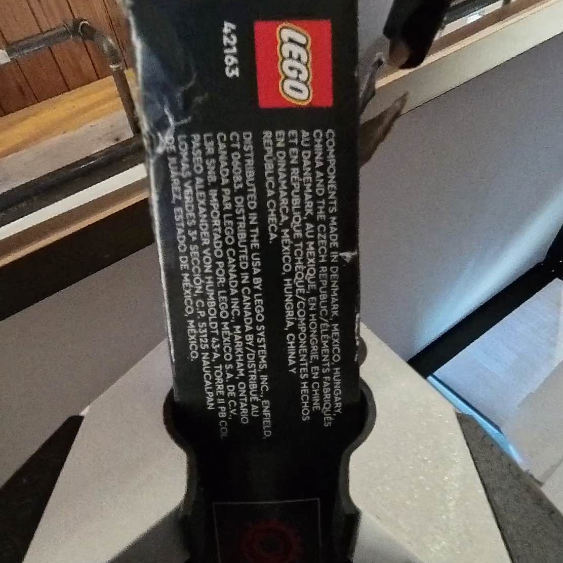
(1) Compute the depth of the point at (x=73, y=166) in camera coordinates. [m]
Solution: 1.232 metres
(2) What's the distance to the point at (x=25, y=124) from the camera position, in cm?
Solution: 163.6 centimetres
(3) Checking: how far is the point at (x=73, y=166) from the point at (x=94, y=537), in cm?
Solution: 134.4 centimetres
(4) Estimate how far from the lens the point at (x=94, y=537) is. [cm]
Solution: 5.9 centimetres
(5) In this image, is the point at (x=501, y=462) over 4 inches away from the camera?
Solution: no
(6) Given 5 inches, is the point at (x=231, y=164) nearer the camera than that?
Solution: yes
